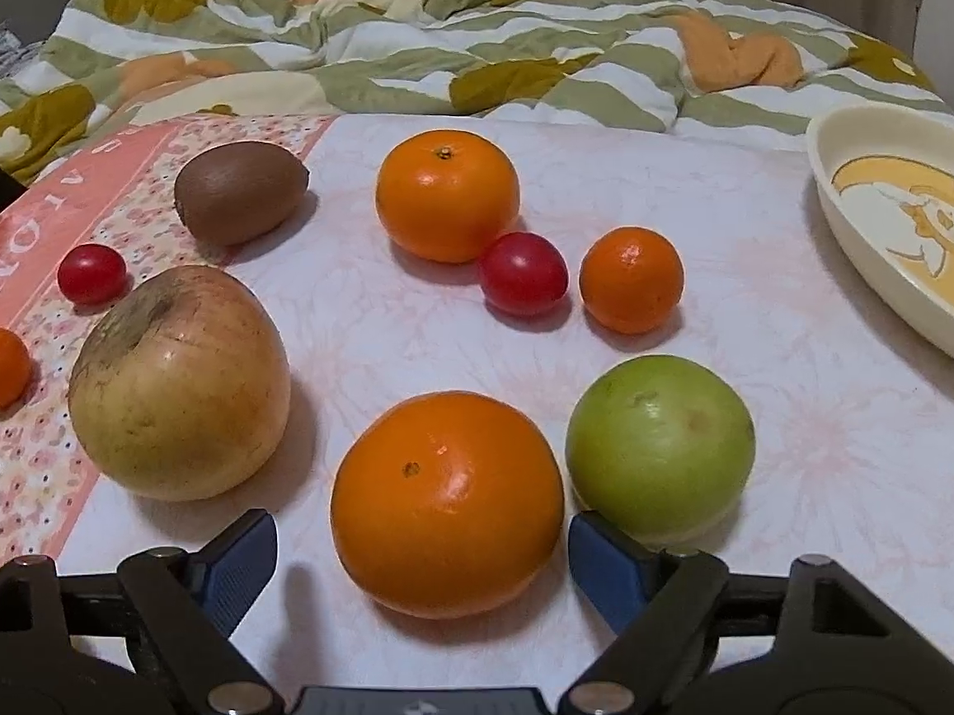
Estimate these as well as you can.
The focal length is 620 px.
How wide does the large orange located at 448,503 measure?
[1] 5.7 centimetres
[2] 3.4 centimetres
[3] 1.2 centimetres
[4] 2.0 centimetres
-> [1]
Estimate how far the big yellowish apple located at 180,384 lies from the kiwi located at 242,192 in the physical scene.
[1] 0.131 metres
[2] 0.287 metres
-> [1]
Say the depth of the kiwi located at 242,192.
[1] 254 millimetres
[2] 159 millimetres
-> [1]
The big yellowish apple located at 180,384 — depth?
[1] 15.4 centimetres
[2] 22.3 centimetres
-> [1]
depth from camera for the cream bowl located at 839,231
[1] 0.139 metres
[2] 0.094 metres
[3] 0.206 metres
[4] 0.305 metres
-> [3]
